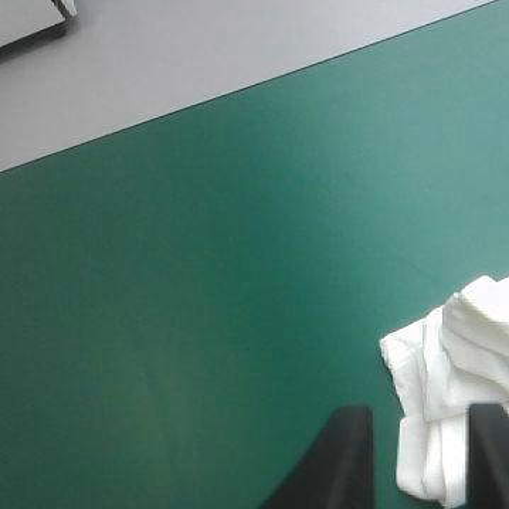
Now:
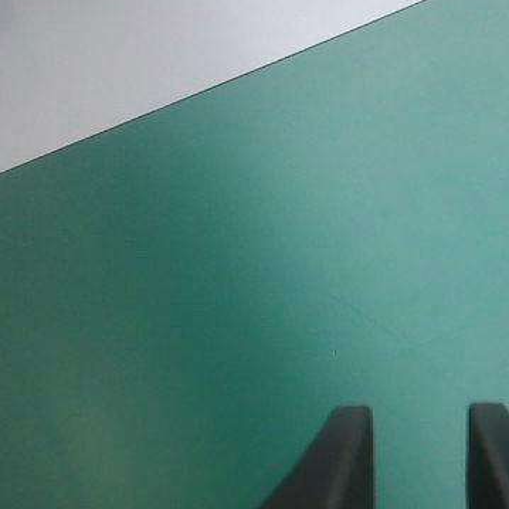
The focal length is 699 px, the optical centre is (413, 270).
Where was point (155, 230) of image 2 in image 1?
[255, 198]
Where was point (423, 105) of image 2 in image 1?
out of view
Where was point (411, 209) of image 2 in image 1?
[508, 195]
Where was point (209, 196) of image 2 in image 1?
[308, 168]
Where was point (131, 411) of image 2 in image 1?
[224, 370]
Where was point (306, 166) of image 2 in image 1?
[405, 146]
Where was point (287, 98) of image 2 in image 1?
[389, 77]
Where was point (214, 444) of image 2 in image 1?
[302, 409]
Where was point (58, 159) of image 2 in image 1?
[167, 122]
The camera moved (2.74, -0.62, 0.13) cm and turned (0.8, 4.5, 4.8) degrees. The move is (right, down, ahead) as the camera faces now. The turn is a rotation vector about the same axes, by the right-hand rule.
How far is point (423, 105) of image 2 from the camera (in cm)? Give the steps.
Match in image 1: out of view, so can't triangulate
Depth ≈ 59.5 cm
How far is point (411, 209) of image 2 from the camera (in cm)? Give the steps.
Match in image 1: (508, 195)
Lens distortion: small
Without the rotation = (508, 195) rotated by (-0.8, -4.5, -4.8) degrees = (446, 200)
Disparity in x = 446 - 411 = 35 px
Pixels from centre = 446 - 413 = 33 px
Depth = (focal length · move right - pixels from centre · move ahead) / disparity = (699 · 2.74 - 33 · 0.13) / 35 = (1915.26 - 4.29) / 35 = 1910.97 / 35 = 54.6 cm
